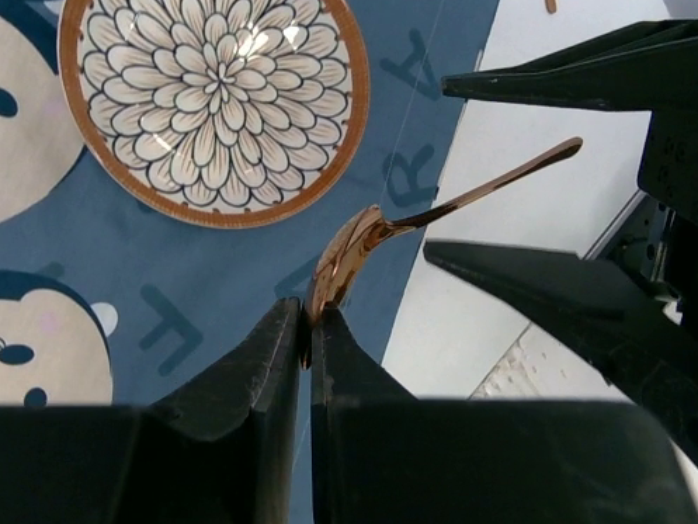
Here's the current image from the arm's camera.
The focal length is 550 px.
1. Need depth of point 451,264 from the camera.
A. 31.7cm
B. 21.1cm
B. 21.1cm
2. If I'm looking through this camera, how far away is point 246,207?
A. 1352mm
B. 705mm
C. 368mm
C. 368mm
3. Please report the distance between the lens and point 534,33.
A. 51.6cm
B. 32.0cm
A. 51.6cm
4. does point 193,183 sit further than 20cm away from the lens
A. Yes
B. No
A. Yes
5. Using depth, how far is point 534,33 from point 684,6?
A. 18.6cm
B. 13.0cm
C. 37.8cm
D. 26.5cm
D. 26.5cm
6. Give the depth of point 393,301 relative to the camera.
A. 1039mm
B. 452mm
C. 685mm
B. 452mm
